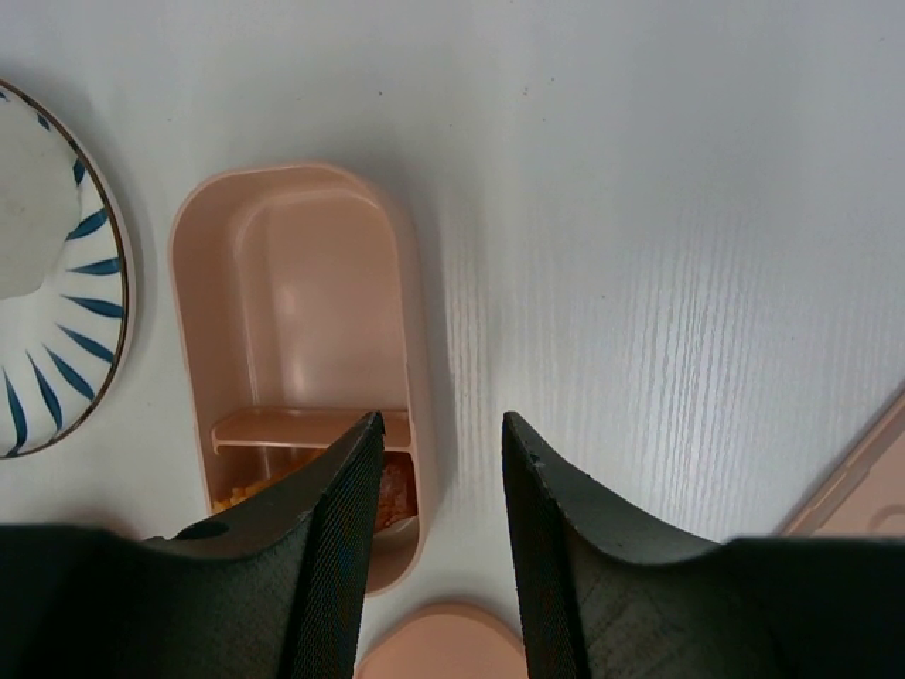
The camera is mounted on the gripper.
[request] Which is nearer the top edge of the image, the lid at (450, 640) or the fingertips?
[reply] The fingertips are closer to the top edge than the lid at (450, 640).
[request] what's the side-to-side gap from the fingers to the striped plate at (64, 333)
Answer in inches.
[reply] Estimate: 7.9 inches left.
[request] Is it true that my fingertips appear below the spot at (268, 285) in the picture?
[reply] Yes.
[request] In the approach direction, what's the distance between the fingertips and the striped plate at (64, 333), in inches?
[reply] 4.4 inches from the fingertips.
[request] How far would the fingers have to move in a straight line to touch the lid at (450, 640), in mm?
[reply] 185 millimetres, roughly.
